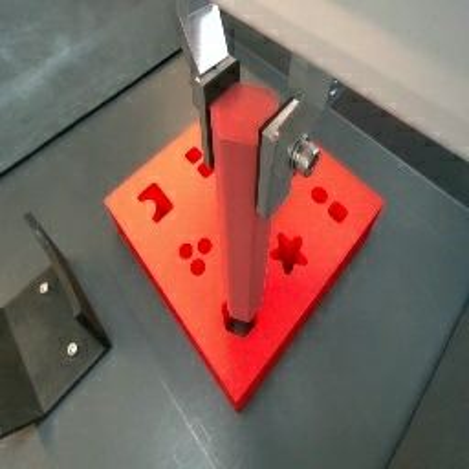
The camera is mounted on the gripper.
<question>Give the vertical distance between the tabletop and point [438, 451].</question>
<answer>Around 2.9 centimeters</answer>
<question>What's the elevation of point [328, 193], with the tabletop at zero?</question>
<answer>Around 5.0 centimeters</answer>
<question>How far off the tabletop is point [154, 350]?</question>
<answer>Around 0.0 centimeters</answer>
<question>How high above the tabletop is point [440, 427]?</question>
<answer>Around 2.6 centimeters</answer>
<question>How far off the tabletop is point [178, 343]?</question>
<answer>Around 0.0 centimeters</answer>
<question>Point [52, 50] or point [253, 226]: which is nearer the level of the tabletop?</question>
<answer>Point [52, 50]</answer>
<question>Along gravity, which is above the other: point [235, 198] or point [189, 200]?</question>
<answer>Point [235, 198]</answer>
